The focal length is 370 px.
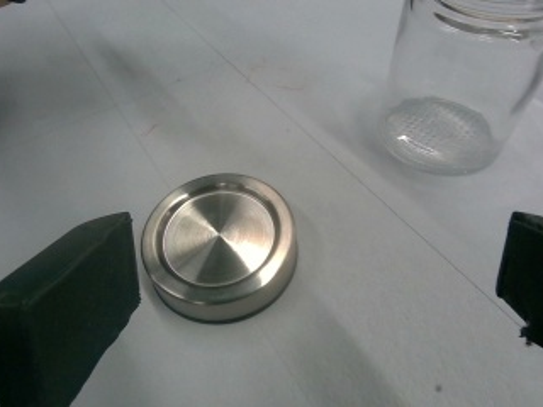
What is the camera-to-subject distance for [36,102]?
0.887 ft

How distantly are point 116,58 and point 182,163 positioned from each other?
140 mm

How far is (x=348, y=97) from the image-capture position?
259 mm

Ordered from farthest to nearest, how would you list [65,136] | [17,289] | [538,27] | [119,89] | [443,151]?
1. [119,89]
2. [65,136]
3. [443,151]
4. [538,27]
5. [17,289]

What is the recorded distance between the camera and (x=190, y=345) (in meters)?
0.160

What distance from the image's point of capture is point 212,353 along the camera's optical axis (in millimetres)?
157

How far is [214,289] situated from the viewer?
0.512 ft

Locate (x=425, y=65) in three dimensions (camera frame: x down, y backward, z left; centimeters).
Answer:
(-7.0, -18.3, -7.8)

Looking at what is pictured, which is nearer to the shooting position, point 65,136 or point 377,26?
point 65,136

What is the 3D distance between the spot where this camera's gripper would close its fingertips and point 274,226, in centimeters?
6.2

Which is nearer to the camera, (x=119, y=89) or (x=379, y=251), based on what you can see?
(x=379, y=251)

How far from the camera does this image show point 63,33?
12.97 inches

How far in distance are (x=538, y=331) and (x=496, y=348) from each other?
0.092 m

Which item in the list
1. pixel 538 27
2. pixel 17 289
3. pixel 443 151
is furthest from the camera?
pixel 443 151

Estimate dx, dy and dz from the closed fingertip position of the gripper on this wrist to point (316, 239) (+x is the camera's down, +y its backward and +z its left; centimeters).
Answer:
(1.2, -7.7, -1.1)

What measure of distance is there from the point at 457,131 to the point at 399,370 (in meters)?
0.129

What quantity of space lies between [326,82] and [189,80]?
0.339ft

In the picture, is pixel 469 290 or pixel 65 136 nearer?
pixel 469 290

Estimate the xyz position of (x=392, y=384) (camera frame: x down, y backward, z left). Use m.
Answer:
(0.072, -0.145, -0.049)

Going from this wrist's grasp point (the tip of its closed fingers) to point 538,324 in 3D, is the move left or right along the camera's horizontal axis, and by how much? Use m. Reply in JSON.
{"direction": "right", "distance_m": 0.044}

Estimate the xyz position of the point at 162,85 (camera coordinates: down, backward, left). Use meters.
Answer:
(-0.088, -0.278, 0.081)

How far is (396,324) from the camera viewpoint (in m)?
0.160

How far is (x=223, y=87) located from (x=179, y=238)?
14.3 cm

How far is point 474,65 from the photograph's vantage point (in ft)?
0.554

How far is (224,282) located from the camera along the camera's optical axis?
15.8 centimetres

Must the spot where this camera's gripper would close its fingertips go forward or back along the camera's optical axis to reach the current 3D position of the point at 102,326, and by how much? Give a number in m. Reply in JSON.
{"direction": "back", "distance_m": 0.039}
